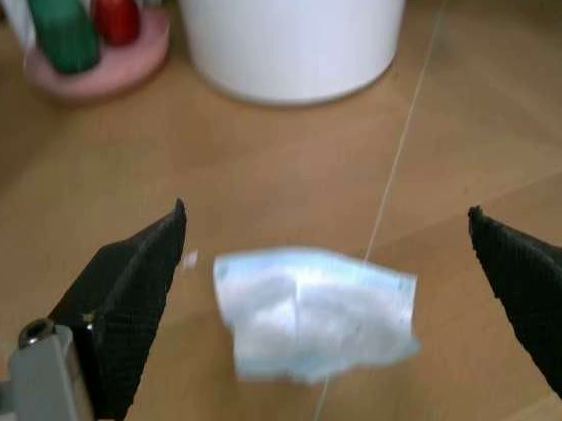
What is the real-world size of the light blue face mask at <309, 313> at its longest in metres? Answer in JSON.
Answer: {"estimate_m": 0.154}
